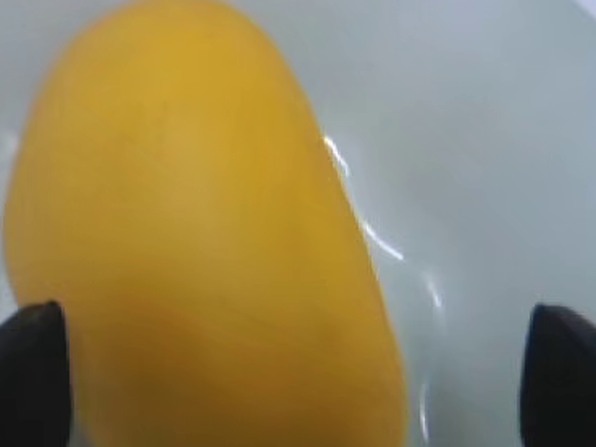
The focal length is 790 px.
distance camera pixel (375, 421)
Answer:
The distance from the camera to pixel (375, 421) is 13.2 cm.
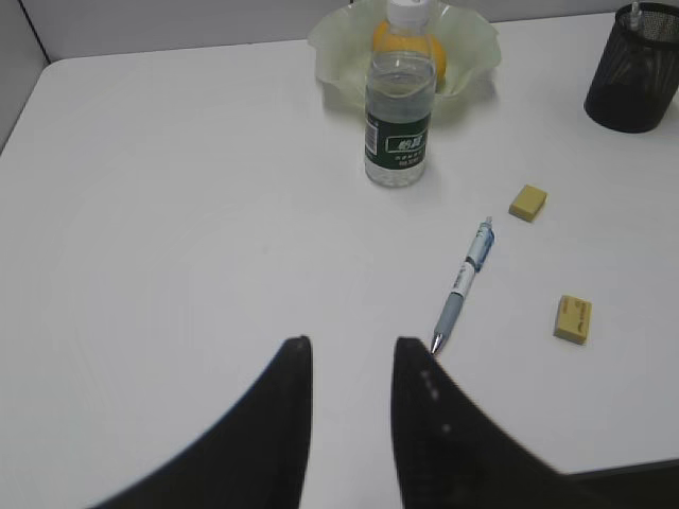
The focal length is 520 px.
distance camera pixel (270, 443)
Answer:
The distance from the camera to pixel (270, 443) is 7.6 cm.
